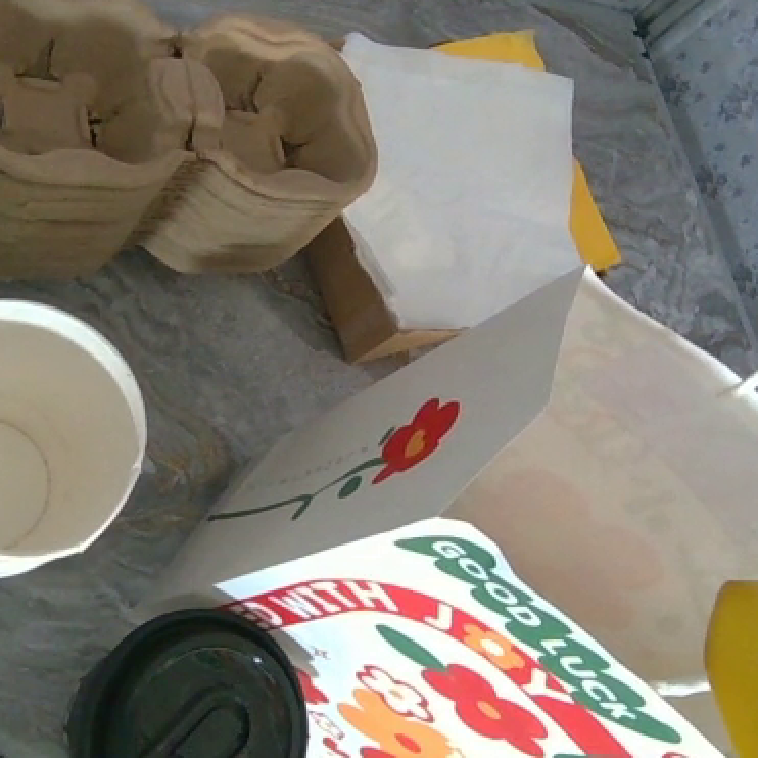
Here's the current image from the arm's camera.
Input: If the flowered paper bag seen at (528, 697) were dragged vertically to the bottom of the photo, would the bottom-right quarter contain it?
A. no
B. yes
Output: B
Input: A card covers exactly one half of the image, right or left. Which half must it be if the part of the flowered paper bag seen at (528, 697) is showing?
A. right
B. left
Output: B
